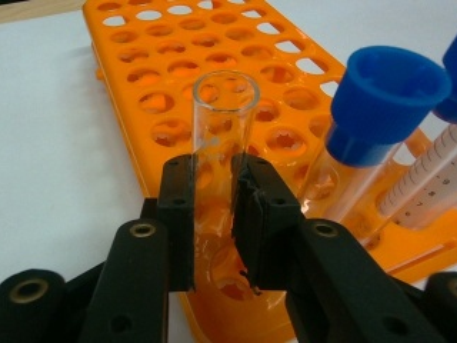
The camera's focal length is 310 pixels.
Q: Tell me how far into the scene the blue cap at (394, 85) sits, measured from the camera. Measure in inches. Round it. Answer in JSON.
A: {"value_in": 2}
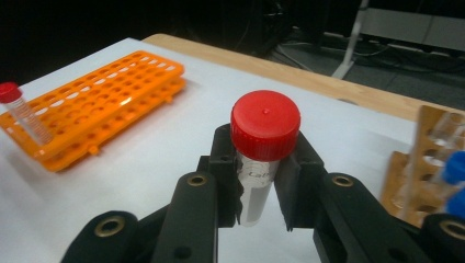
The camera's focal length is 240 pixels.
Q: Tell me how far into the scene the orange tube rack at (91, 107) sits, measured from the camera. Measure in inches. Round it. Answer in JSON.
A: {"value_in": 13}
